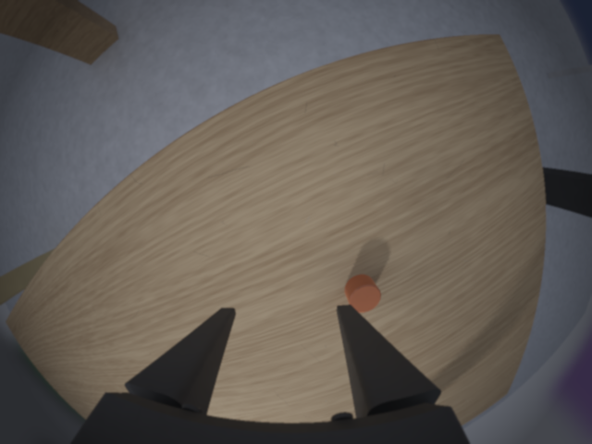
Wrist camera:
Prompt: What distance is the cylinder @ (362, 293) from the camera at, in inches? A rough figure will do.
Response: 7

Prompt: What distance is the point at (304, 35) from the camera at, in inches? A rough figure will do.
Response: 32

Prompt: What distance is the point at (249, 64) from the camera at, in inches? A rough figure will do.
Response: 33

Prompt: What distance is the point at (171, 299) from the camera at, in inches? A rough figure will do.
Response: 8

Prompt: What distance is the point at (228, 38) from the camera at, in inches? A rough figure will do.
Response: 32

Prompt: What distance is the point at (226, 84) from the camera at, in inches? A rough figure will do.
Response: 34

